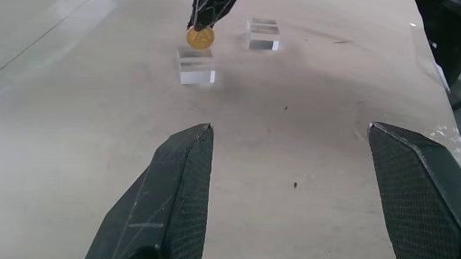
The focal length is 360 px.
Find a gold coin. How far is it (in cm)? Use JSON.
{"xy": [199, 39], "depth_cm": 27.1}
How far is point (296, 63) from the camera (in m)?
0.329
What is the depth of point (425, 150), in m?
0.075
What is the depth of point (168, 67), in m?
0.298
